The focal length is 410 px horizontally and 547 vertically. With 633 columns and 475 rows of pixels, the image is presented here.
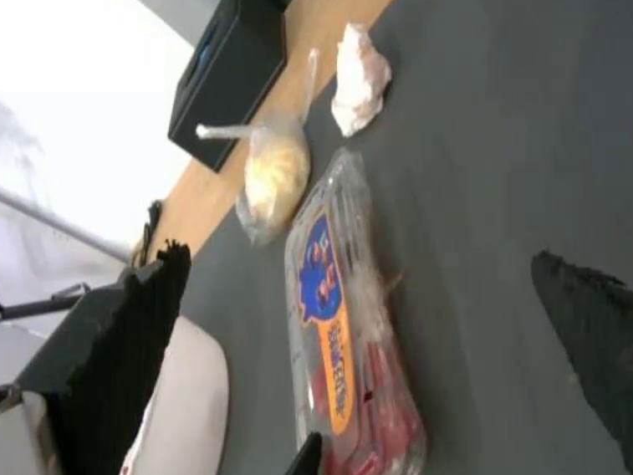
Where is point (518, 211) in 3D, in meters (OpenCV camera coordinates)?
(0.125, -0.012, 0.248)

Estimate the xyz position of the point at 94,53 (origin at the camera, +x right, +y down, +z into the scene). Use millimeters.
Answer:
(-410, -256, 767)

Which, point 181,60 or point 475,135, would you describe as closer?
point 475,135

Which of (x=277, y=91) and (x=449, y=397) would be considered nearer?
(x=449, y=397)

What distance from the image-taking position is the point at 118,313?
0.092 metres

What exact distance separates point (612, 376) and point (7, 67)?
0.975 m

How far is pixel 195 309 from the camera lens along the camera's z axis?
1.961ft

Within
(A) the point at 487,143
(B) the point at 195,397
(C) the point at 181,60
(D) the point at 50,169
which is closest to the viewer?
(A) the point at 487,143

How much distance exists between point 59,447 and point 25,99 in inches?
36.98

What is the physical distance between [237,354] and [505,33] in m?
0.351

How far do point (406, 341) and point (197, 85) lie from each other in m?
0.492

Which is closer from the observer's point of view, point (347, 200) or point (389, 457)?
point (389, 457)

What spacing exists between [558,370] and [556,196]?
0.253 feet

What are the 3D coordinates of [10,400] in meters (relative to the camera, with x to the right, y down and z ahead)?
(-0.055, 0.022, 0.073)

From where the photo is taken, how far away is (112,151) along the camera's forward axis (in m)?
0.906

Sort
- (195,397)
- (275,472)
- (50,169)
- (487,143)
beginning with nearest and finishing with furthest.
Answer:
(487,143), (275,472), (195,397), (50,169)

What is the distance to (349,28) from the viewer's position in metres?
0.402

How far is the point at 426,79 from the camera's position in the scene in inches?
13.99

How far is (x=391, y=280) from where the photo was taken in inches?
12.27

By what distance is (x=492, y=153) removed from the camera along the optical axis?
0.277 meters

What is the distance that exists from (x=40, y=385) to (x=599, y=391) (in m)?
0.119

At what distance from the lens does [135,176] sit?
0.949 m

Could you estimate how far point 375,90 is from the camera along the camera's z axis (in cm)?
38.5
